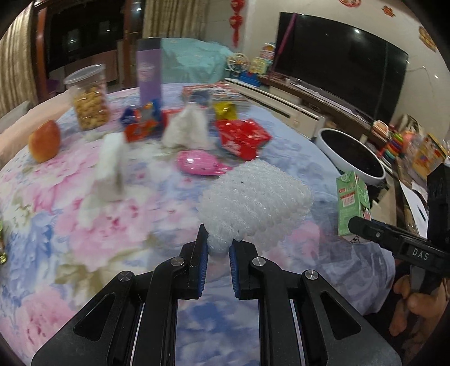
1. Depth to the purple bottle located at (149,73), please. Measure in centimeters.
31.8
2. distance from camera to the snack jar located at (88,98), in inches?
10.5
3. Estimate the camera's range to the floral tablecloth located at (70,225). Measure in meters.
0.150
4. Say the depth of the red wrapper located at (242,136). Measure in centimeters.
23.2
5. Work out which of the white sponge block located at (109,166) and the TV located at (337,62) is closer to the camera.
white sponge block
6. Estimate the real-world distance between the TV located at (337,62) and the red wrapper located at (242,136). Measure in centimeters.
139.3
